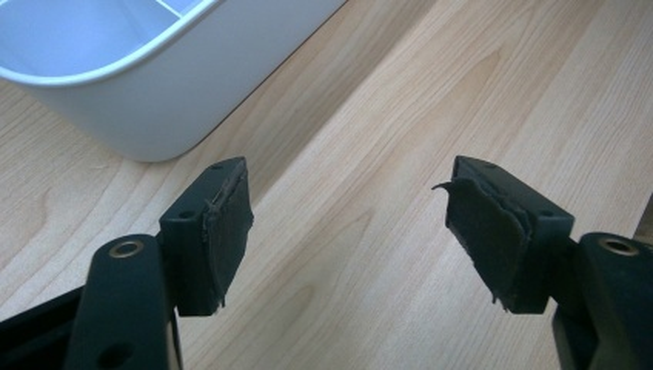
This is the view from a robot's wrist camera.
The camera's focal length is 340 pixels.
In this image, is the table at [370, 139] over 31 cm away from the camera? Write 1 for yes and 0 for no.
0
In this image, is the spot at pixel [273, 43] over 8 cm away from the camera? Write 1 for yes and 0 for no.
1
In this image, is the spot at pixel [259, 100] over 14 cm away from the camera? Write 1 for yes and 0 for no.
1
